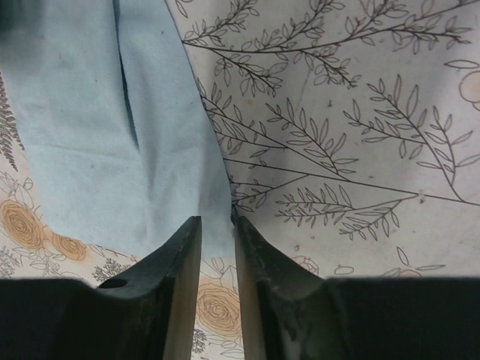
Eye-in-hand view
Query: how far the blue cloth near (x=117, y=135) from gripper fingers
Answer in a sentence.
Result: Measured at the fingertips, my distance to the blue cloth is 6.5 cm.
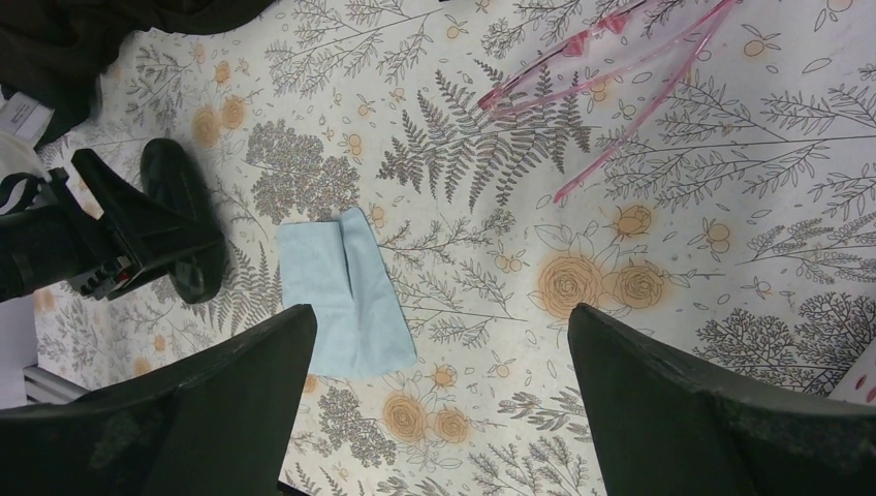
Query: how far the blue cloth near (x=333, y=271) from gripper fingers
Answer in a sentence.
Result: Measured at the fingertips, my distance to the blue cloth is 23.9 cm.
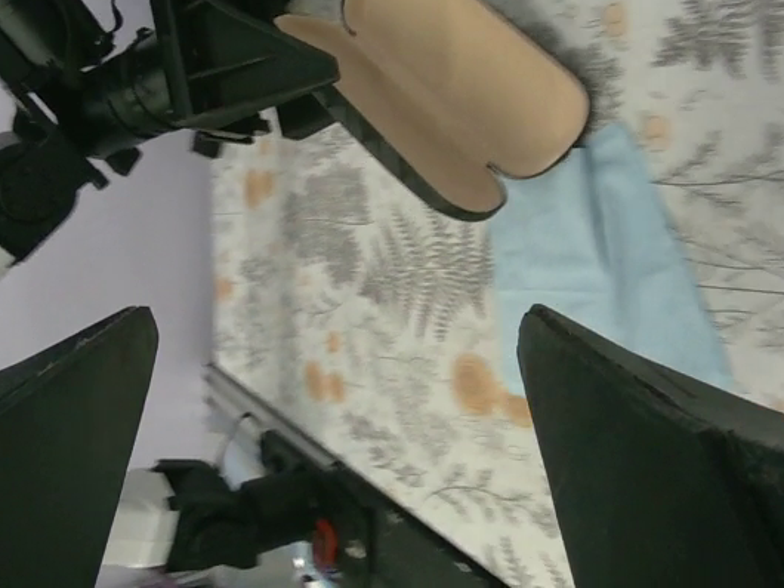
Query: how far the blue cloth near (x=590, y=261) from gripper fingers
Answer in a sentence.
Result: Measured at the fingertips, my distance to the blue cloth is 21.6 cm.
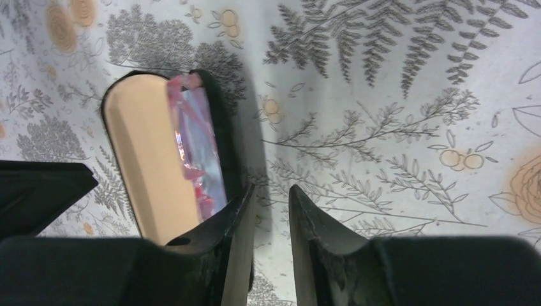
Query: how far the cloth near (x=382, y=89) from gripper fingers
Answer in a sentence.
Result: Measured at the fingertips, my distance to the cloth is 8.0 cm.
